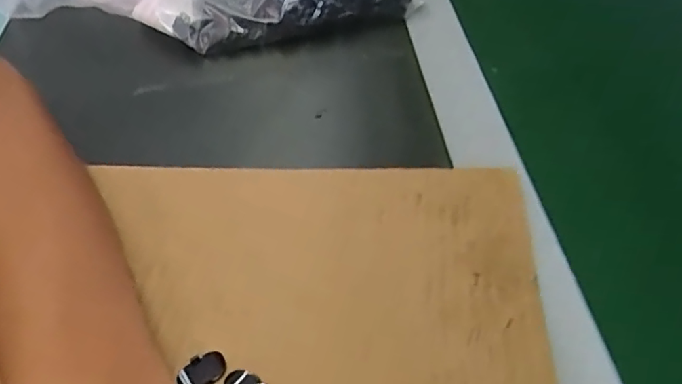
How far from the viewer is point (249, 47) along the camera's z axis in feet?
1.251

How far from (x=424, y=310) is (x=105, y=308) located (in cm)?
13.2

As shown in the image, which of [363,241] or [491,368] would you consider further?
[363,241]

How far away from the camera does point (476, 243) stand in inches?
10.05

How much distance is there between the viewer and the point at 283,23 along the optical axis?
37.2 centimetres

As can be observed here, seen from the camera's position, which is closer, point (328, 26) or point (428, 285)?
point (428, 285)

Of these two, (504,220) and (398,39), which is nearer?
(504,220)

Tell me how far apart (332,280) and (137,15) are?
0.850 feet

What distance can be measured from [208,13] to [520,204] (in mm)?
249

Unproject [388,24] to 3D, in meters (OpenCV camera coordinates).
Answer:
(0.035, -0.121, 0.387)

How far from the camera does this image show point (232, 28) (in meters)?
0.371

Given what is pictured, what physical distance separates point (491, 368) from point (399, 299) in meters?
0.051

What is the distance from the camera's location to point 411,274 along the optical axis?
25.3 centimetres

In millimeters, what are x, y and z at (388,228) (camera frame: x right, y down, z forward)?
(24, 18, 269)

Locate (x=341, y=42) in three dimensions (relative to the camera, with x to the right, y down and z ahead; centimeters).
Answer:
(0.1, -10.6, 37.8)

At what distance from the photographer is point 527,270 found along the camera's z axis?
0.246 meters

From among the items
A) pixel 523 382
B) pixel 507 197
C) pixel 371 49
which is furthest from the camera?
pixel 371 49

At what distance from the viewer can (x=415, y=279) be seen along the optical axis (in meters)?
0.251

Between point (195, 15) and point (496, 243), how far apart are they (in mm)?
263

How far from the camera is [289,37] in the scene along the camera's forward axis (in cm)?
37.7

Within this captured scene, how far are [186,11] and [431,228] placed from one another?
24.9 cm

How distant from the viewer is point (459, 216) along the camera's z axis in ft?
0.861

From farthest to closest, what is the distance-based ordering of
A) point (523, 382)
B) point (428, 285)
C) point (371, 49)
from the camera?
point (371, 49) > point (428, 285) > point (523, 382)
